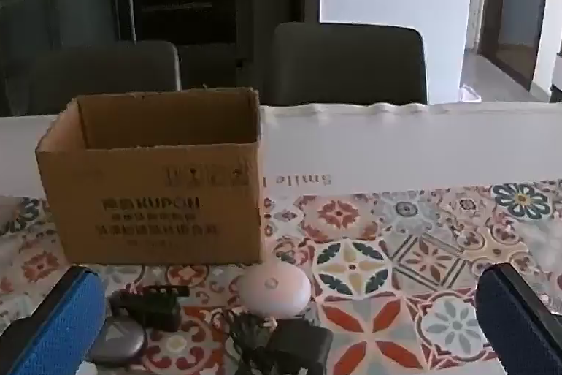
If a reach ended at the white round puck instead of the black clip, which way must the arm go to fix it, left or right?
A: left
B: right
A
If the picture were rotated 270 degrees clockwise, would the white round puck appear below or above the black clip?
A: above
B: below
A
After setting the jaws for the open cardboard box near (154, 178) and then reaching for the white round puck, is the jaw gap too wide or too narrow?
A: too narrow
B: too wide
B
Choose false or true: the open cardboard box near (154, 178) would be the longer one if set beside the white round puck.
A: false
B: true
B
